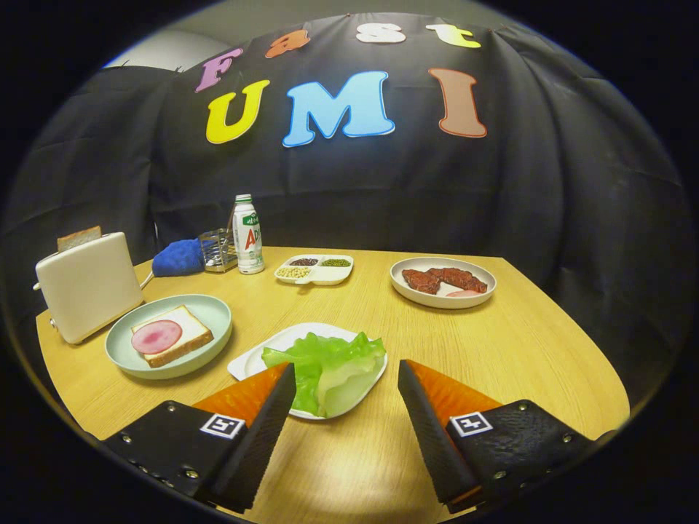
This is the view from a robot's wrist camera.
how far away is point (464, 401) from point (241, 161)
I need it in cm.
102.1

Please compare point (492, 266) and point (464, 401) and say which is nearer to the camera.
point (464, 401)

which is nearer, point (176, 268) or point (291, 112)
point (176, 268)

